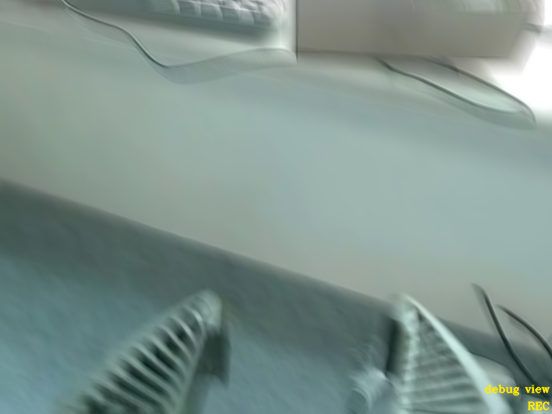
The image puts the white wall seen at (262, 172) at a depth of 0.527 m.
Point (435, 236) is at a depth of 0.494 m.
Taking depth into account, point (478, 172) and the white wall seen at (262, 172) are 0.206 m apart.
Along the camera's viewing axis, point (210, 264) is 0.602 m out.
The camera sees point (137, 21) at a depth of 0.453 m.
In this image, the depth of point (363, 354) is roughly 0.512 m.
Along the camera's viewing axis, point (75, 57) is 0.533 m out.
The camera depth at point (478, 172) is 0.441 m.
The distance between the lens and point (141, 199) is 0.621 m.
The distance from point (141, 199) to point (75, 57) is 0.178 m.
